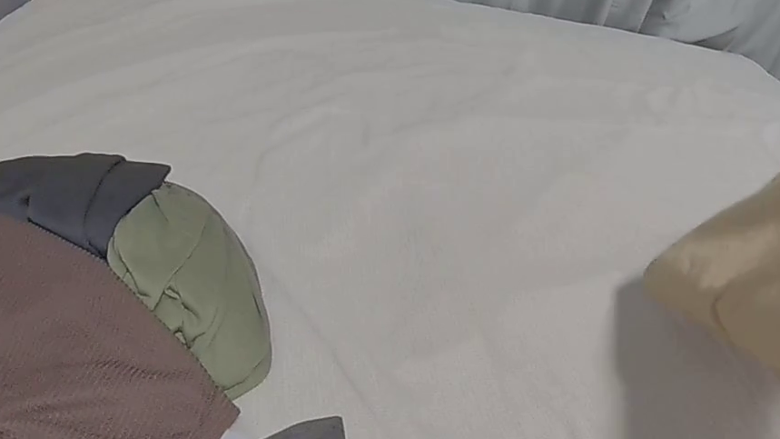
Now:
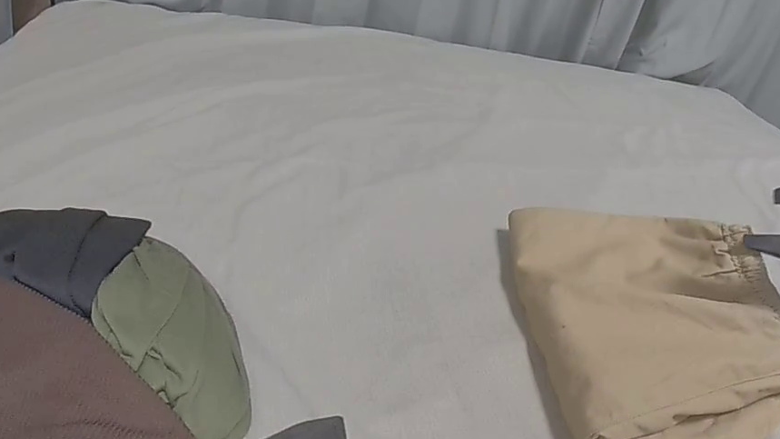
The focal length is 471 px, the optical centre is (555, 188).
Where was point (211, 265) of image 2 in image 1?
[232, 210]
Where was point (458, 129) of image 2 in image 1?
[481, 83]
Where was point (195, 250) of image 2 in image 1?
[216, 194]
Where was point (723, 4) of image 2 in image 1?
out of view
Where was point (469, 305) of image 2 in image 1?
[496, 252]
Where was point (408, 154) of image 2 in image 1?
[431, 106]
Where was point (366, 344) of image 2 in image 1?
[391, 287]
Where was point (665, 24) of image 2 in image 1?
out of view
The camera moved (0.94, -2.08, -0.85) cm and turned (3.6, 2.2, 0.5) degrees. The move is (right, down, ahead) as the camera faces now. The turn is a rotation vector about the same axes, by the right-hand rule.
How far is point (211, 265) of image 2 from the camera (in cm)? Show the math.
Match in image 1: (232, 210)
Lens distortion: too large to triangulate
Depth by eye ≈ 31.1 cm
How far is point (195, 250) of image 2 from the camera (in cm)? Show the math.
Match in image 1: (216, 194)
Lens distortion: too large to triangulate
Depth by eye ≈ 31.7 cm
